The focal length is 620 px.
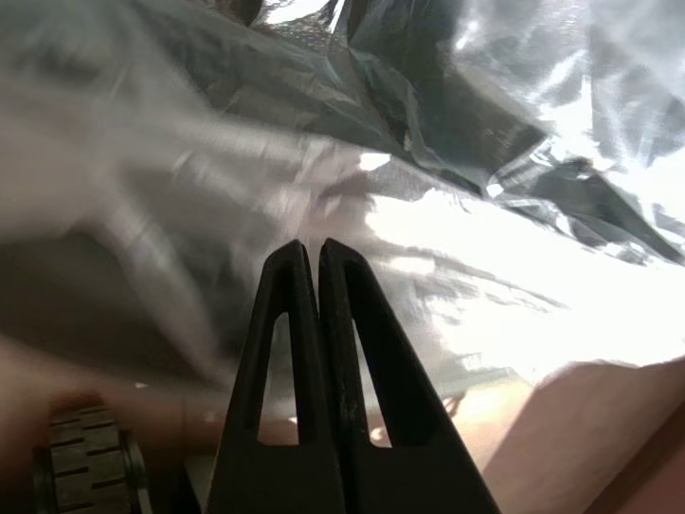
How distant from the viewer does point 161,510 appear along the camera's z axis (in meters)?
0.490

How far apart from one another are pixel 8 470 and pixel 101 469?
162 mm

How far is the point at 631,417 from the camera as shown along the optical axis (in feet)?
3.435

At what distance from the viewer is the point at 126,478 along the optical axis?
436mm

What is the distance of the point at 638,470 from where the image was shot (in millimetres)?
1159

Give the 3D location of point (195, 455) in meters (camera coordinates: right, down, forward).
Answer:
(-0.147, 0.196, 0.585)

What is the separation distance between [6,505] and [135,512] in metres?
0.147

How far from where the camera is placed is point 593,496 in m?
1.269

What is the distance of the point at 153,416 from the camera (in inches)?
21.88

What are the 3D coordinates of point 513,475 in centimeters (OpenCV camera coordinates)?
(27.6, 36.2, 104.6)

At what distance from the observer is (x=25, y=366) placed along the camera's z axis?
1.491 feet

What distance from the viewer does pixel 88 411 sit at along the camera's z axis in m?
0.485

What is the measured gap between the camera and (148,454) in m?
0.572

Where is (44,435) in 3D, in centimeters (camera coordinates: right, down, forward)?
(-26.7, 15.9, 50.9)
